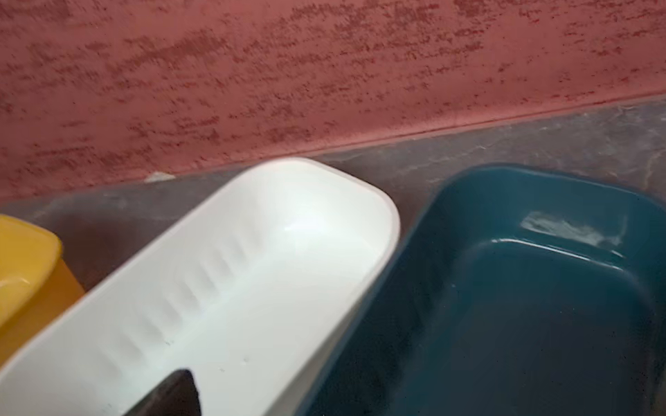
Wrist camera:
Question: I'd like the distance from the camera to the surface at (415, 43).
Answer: I'd estimate 43.6 cm.

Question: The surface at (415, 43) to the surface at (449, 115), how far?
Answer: Around 9.1 cm.

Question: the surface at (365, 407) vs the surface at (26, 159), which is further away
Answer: The surface at (26, 159) is further away.

